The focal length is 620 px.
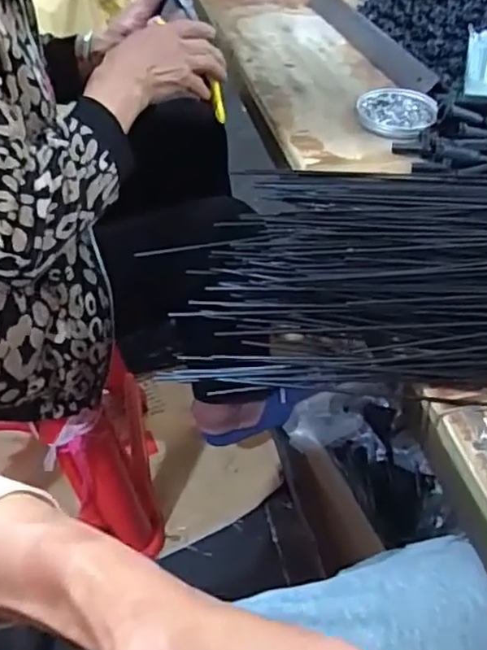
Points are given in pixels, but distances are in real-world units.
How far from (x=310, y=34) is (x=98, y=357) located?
0.511 metres

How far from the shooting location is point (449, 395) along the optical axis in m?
0.409

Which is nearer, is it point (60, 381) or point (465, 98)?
point (465, 98)

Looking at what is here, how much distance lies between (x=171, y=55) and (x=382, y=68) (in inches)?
10.23

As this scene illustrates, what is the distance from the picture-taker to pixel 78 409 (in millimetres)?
807

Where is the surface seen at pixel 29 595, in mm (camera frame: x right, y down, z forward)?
(-88, 112, 270)

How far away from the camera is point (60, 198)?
1.823 ft

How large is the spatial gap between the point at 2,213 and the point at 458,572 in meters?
0.436

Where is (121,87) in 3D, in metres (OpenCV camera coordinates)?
(-0.122, -0.240, 0.625)

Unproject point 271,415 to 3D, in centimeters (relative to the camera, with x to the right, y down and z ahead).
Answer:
(4.9, 14.9, 103.8)

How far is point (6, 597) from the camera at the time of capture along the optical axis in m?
0.280

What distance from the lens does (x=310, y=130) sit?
0.651 metres

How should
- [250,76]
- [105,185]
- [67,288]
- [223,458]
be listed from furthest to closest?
[223,458]
[250,76]
[67,288]
[105,185]

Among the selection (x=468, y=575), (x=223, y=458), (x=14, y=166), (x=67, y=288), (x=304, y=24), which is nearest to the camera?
(x=468, y=575)

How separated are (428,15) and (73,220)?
557mm

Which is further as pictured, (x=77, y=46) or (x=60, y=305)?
(x=77, y=46)

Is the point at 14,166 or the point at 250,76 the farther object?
the point at 250,76

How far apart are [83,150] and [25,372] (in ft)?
0.865

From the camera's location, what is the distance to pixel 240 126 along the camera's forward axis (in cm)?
77.8

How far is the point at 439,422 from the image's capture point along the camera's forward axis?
404 millimetres

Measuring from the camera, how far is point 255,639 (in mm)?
212

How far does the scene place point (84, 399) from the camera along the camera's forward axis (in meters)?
0.793

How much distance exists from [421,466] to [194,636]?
0.809 m
